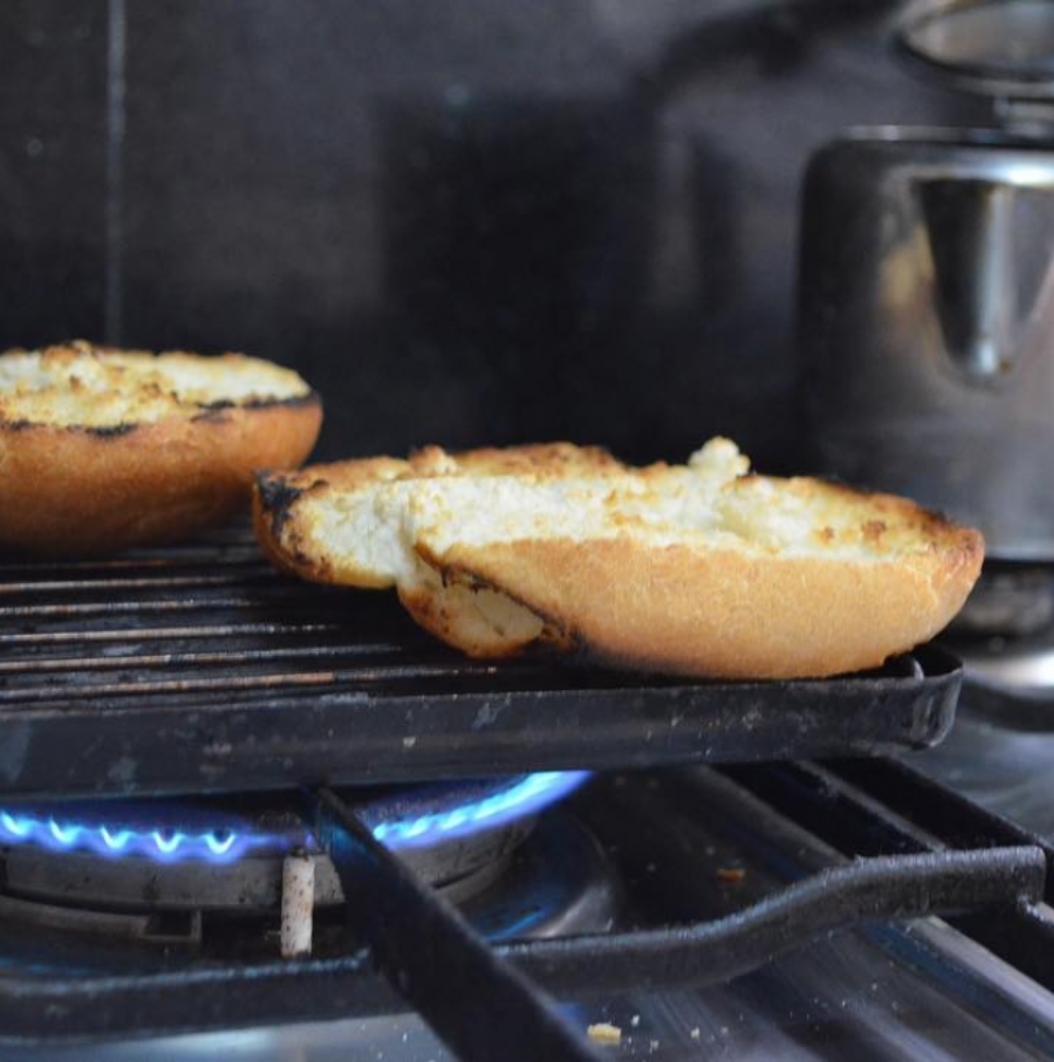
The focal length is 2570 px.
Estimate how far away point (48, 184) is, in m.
0.538
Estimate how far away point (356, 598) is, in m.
0.422
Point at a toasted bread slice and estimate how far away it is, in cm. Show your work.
Location: (627, 555)
Opposite edges: (254, 516), (968, 593)
Span in the image = √((968 - 254)² + (593 - 516)²) = 718 px
Actual span ≈ 11.0 cm
Depth = focal length · actual span / span in the image = 2570 · 11.0 / 718 = 39.4 cm
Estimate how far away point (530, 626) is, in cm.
38.7
